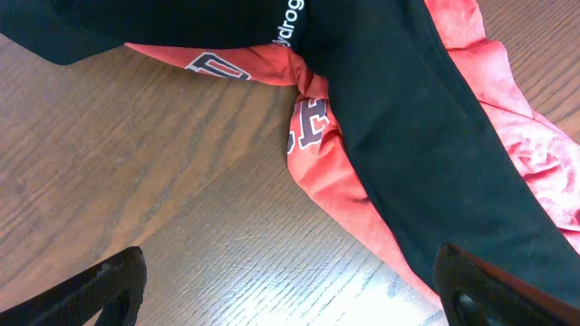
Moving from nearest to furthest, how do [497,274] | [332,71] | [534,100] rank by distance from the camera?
[497,274] < [332,71] < [534,100]

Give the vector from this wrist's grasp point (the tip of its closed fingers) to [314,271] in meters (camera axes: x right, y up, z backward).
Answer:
(0.024, -0.059, -0.157)

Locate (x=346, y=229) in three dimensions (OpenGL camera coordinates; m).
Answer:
(0.050, -0.058, -0.250)

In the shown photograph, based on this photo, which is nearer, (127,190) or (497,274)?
(497,274)

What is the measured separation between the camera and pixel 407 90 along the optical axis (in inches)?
8.88

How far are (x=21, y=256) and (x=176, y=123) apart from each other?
16.9cm

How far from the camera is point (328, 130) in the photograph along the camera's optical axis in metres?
0.23

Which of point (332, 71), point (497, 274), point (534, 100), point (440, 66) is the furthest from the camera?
point (534, 100)

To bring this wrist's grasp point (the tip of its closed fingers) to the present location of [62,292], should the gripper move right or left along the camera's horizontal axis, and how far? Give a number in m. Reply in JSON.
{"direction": "left", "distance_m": 0.051}

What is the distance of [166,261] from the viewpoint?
24.7 cm

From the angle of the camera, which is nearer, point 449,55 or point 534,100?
point 449,55

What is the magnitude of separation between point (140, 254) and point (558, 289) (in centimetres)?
31.3

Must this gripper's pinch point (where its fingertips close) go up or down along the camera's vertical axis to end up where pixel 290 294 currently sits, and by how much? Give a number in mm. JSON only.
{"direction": "down", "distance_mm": 79}

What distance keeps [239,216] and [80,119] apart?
0.516ft

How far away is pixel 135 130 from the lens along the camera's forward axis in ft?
0.81

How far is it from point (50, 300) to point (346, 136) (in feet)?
0.64

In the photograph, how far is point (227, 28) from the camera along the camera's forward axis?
214mm

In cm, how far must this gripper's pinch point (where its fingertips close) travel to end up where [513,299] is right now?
5.9

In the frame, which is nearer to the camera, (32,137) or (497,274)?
(497,274)

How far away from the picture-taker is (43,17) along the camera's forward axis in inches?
7.87

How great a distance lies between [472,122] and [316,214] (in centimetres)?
14.7

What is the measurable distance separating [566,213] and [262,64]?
11.35 inches

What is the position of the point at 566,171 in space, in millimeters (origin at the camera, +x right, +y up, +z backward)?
(240, -8, -251)

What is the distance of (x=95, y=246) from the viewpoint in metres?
0.24

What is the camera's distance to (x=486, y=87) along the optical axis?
244 mm

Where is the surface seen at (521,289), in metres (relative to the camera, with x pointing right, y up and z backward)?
(0.051, -0.028, -0.064)

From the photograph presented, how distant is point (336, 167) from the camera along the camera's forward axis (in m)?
0.24
